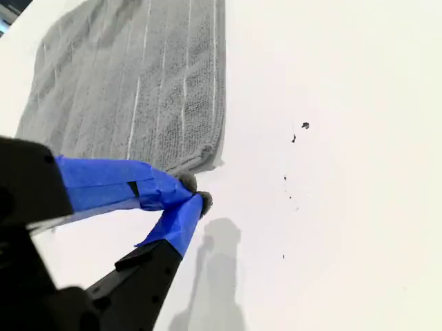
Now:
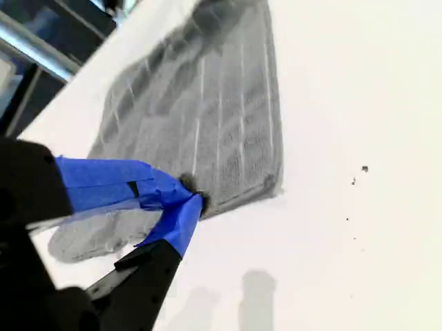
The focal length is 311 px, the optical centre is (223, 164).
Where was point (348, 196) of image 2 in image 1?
[287, 154]
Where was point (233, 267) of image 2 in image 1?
hidden
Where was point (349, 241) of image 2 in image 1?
[285, 200]
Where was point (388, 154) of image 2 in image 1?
[328, 110]
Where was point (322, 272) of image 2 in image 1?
[259, 233]
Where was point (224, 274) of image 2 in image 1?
hidden
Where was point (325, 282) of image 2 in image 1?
[261, 243]
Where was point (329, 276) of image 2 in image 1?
[265, 237]
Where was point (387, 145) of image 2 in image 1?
[328, 100]
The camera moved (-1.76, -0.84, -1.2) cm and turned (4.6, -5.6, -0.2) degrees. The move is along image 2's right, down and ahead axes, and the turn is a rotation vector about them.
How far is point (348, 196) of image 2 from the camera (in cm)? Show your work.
In image 1: (287, 154)
Lens distortion: small
Corrected for the turn = (287, 154) rotated by (-4.6, 5.6, 0.2) degrees = (320, 179)
Disparity in x = 320 − 348 = -28 px
Pixels from centre = 320 − 223 = 97 px
Depth = (focal length × move right − pixels from centre × move ahead) / disparity = (311 × (-1.76) − 97 × (-1.2)) / (-28) = (-547.36 − (-116.4)) / (-28) = -430.96 / (-28) = 15.4 cm
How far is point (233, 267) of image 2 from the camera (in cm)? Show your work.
In image 1: hidden, so can't triangulate
Estimated depth ≈ 18.4 cm
